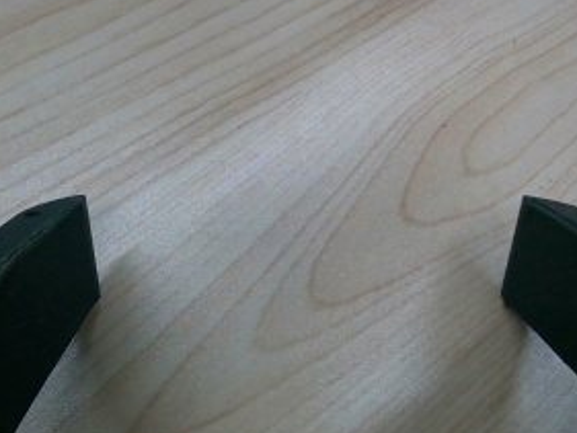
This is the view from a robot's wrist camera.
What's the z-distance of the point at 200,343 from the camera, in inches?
3.6 inches
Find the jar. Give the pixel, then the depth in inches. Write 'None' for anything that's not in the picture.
None
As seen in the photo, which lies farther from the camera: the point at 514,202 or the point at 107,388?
the point at 514,202
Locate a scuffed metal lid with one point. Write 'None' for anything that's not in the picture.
None
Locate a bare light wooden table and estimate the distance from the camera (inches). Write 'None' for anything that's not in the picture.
272,99, 4.7 inches
